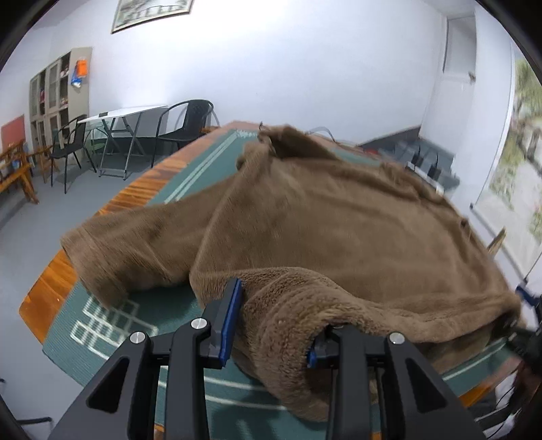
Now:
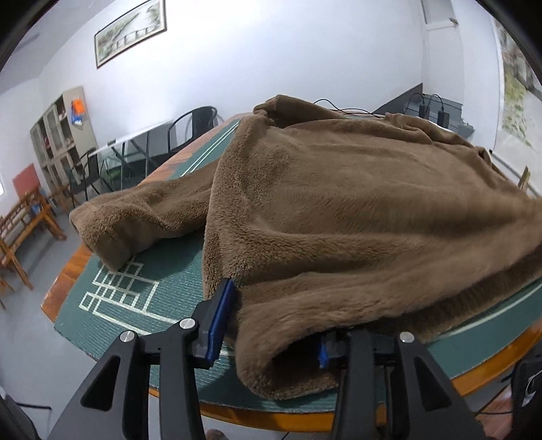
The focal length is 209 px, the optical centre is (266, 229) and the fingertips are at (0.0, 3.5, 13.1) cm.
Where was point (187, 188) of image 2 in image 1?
[183, 219]
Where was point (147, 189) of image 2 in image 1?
[146, 219]
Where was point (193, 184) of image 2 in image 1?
[189, 215]
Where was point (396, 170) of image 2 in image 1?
[383, 236]
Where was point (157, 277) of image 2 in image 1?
[154, 321]
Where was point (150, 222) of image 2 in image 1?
[155, 273]
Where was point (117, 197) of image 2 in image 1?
[115, 228]
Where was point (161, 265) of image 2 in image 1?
[159, 310]
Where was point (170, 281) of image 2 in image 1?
[170, 329]
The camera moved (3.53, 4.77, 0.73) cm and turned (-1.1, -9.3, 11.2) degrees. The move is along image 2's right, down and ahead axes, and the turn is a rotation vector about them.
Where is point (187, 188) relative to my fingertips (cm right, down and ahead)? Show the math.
Same point in image 1: (183, 219)
Lens distortion: too large to triangulate
Depth ≈ 22.4 cm
Right of the camera ≈ -9.1 cm
Down from the camera ≈ -4.7 cm
Offset = (right, down, depth) - fingertips = (-9.1, -4.7, 22.4) - (0.0, 3.5, 13.1) = (-9.1, -8.2, 9.3) cm
If I closed now, would that point be between the fingertips? no
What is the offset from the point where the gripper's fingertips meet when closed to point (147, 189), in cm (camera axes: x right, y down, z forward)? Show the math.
Same point in image 1: (146, 219)
Lens distortion: too large to triangulate
Depth ≈ 18.0 cm
Right of the camera ≈ -11.8 cm
Down from the camera ≈ -4.0 cm
Offset = (right, down, depth) - fingertips = (-11.8, -4.0, 18.0) - (0.0, 3.5, 13.1) = (-11.8, -7.5, 4.9) cm
If I closed now, would that point be between the fingertips? no
